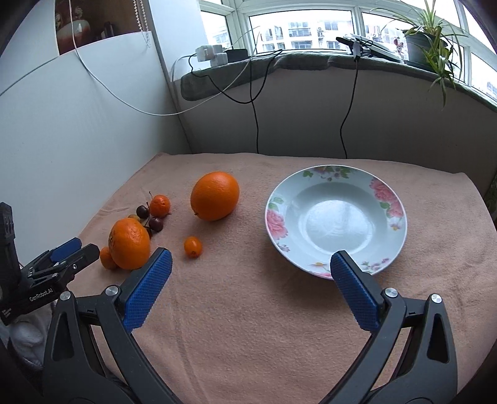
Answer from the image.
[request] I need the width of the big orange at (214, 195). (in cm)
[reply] 6.3 cm
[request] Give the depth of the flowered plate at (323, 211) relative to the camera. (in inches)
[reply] The camera is 9.6 in from the flowered plate at (323, 211).
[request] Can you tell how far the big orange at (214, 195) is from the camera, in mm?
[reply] Roughly 244 mm from the viewpoint.
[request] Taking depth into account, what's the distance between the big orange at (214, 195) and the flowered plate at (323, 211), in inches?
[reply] Straight line: 5.7 in.
